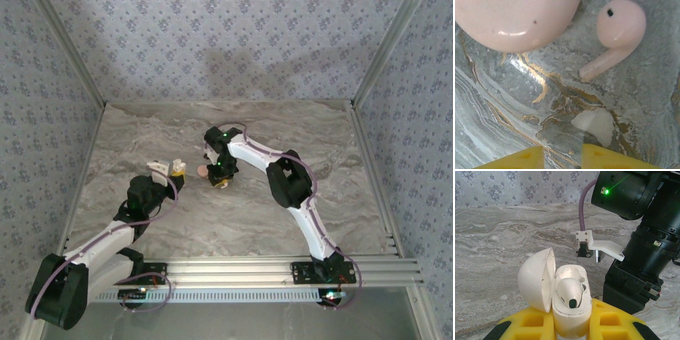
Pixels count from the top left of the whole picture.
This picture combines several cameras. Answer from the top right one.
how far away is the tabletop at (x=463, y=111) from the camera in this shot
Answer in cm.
11.1 cm.
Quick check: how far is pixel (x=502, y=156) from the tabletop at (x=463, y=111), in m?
0.037 m.
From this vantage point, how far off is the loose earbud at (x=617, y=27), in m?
0.058 m.
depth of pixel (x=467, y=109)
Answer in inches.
4.3 in.
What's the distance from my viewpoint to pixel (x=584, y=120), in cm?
8.9 cm.
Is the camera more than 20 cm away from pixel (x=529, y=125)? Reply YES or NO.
NO.
